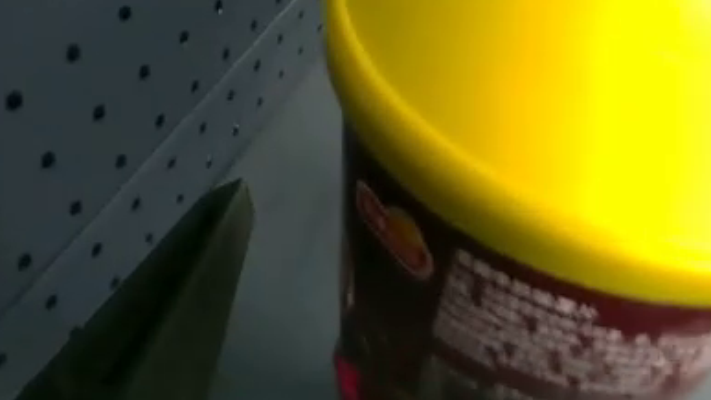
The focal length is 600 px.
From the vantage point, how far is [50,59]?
8.50 inches

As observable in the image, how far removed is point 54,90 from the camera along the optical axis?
22.1cm

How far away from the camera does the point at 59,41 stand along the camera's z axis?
217 millimetres

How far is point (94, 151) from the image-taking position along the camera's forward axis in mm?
245

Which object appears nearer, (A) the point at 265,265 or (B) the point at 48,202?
(B) the point at 48,202

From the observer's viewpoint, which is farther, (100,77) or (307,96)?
(307,96)

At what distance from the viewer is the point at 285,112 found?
369 millimetres

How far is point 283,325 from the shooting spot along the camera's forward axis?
271 millimetres

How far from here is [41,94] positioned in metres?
0.22

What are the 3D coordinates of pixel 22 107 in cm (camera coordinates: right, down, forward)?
(-10.5, -2.9, 21.1)

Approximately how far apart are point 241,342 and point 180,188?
0.275 feet

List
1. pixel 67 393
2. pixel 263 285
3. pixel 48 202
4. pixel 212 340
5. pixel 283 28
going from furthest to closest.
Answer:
pixel 283 28 > pixel 263 285 > pixel 48 202 > pixel 212 340 > pixel 67 393

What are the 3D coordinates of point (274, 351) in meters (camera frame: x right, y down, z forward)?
(-0.034, 0.065, 0.263)

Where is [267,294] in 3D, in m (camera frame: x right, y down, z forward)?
(-0.039, 0.044, 0.282)

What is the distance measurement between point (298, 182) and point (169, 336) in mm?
241

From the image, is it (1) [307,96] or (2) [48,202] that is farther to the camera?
(1) [307,96]

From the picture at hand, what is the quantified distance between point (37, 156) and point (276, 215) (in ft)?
0.38

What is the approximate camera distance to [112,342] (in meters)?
0.09

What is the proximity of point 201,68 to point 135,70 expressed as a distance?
0.04m

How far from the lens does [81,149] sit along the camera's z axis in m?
0.24

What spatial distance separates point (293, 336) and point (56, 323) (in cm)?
9.1

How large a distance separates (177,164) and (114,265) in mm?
54

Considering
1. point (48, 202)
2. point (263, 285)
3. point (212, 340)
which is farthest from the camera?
point (263, 285)
